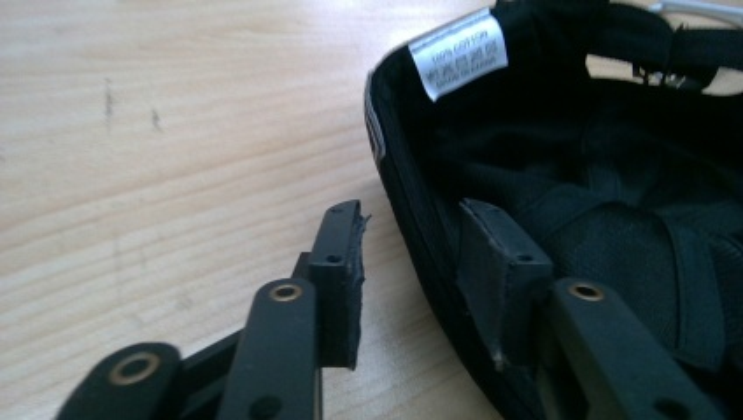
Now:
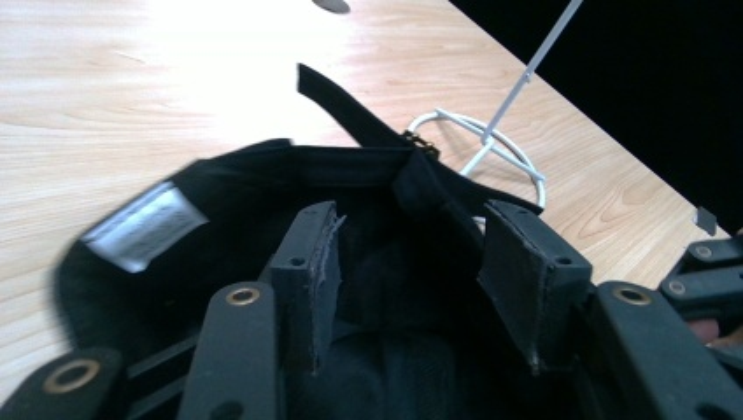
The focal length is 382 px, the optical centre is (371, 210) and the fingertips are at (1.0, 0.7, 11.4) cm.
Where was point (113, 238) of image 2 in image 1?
[428, 55]
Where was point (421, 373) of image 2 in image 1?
[721, 256]
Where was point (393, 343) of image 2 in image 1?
[675, 218]
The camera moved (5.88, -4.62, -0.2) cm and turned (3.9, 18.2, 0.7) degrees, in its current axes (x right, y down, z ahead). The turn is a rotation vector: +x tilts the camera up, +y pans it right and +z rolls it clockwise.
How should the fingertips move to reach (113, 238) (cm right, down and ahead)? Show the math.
Same point in image 1: (428, 55)
Lens distortion: small
Without the rotation = (428, 55) rotated by (-3.9, -18.2, -0.7) degrees = (304, 84)
Shift in x = 304 - 113 = 191 px
Pixels from centre = 304 - 371 = -67 px
Depth = (focal length * move right - pixels from centre * move ahead) / shift = (382 * 5.88 - (-67) * (-0.2)) / 191 = (2246.16 - 13.4) / 191 = 2232.76 / 191 = 11.7 cm
Right of the camera = (x - centre x) * depth / focal length = (113 - 371) * 11.7 / 382 = -7.9 cm
Down from the camera = (y - centre y) * depth / focal length = (238 - 210) * 11.7 / 382 = 0.9 cm
From the fingertips = (right, down, depth) - fingertips = (-7.9, 0.9, 11.7) - (1.0, 0.7, 11.4) = (-8.9, 0.2, 0.3) cm
If I closed now, would that point be between the fingertips? no
